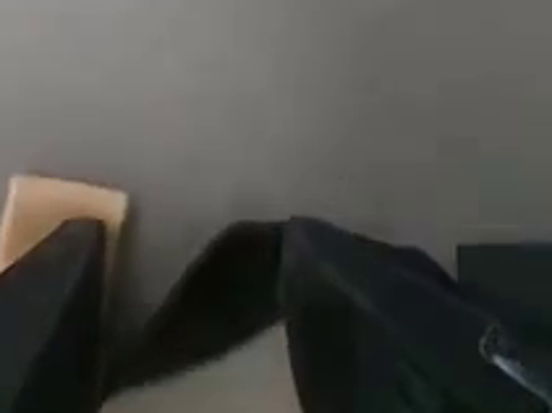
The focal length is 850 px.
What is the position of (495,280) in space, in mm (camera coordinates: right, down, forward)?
(28, 9, 122)

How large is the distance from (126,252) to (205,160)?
1.6 centimetres

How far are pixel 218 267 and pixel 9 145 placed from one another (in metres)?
0.033

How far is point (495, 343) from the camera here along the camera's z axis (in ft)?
0.253

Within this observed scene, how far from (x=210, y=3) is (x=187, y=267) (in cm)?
3.6

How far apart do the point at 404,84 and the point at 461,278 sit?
27 millimetres

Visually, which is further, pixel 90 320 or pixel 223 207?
pixel 223 207

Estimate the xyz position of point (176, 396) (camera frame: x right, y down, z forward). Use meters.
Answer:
(-0.014, 0.026, 0.121)

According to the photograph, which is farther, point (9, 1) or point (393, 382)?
point (9, 1)

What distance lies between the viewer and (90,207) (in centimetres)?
11.1

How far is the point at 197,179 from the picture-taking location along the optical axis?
114mm

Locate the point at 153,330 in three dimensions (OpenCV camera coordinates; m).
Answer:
(-0.017, 0.017, 0.116)

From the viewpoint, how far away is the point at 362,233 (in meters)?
0.119

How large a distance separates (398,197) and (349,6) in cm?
2.6

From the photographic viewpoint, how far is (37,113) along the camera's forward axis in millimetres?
108

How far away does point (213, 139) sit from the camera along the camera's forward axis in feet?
0.369

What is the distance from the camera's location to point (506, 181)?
0.120m

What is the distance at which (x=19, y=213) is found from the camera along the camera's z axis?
0.109 meters

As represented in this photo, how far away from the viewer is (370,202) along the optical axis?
11.8cm
